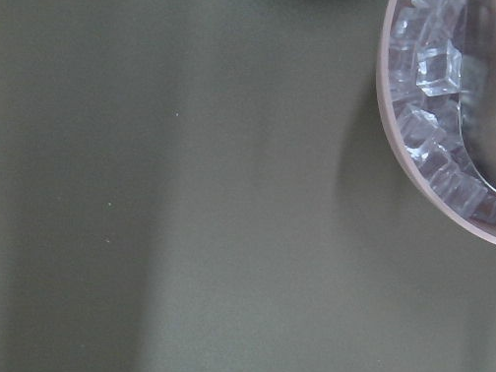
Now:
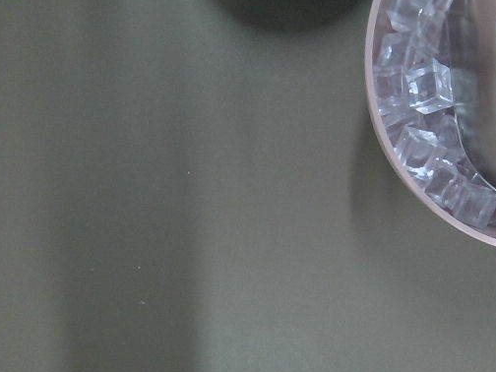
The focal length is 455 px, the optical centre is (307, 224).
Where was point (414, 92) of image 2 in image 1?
[423, 71]
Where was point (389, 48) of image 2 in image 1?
[404, 23]
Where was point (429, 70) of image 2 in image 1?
[442, 51]
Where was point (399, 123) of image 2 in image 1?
[401, 101]
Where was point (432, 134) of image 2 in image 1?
[433, 116]
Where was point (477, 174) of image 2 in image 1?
[471, 164]
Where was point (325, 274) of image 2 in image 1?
[300, 242]
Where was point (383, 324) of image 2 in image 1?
[349, 301]
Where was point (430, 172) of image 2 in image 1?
[425, 155]
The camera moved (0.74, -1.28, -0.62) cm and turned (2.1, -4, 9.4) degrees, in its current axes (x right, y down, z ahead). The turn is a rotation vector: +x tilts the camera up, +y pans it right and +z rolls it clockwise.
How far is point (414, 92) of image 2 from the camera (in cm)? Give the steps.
In image 1: (423, 71)
Lens distortion: small
Corrected for the turn = (423, 71) rotated by (-2.1, 4, -9.4) degrees = (430, 67)
Shift in y = 67 - 92 = -25 px
Pixels from centre = 67 - 224 = -157 px
Depth = (focal length × move down - pixels from centre × move ahead) / shift = (455 × (-1.28) - (-157) × (-0.62)) / (-25) = (-582.4 - 97.34) / (-25) = -679.74 / (-25) = 27.2 cm
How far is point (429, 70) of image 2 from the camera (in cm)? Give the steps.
In image 1: (442, 51)
Lens distortion: small
Corrected for the turn = (442, 51) rotated by (-2.1, 4, -9.4) degrees = (446, 44)
Shift in y = 44 - 70 = -26 px
Pixels from centre = 44 - 224 = -180 px
Depth = (focal length × move down - pixels from centre × move ahead) / shift = (455 × (-1.28) - (-180) × (-0.62)) / (-26) = (-582.4 - 111.6) / (-26) = -694 / (-26) = 26.7 cm
